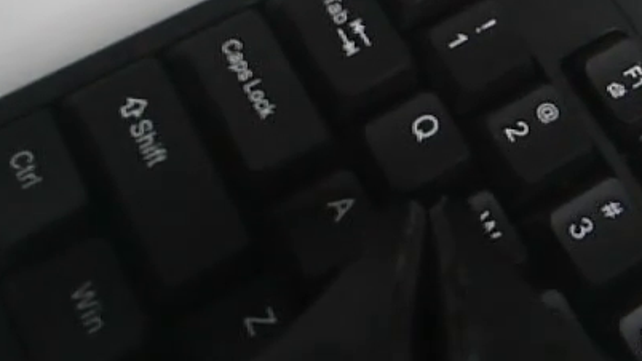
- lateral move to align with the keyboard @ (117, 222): Left: 4.9 cm
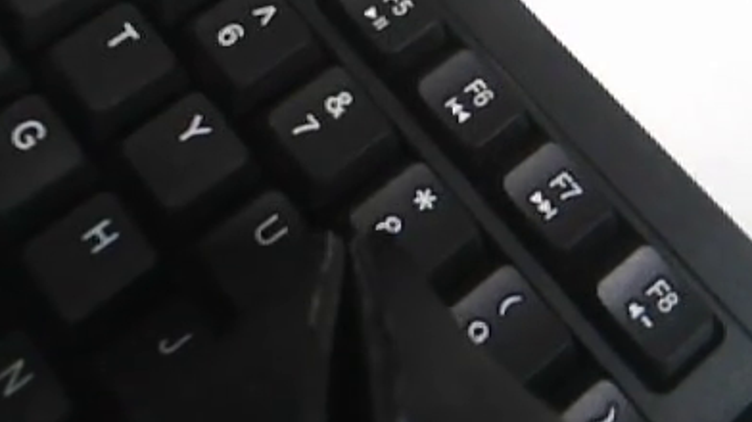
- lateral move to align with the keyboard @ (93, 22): Left: 3.8 cm
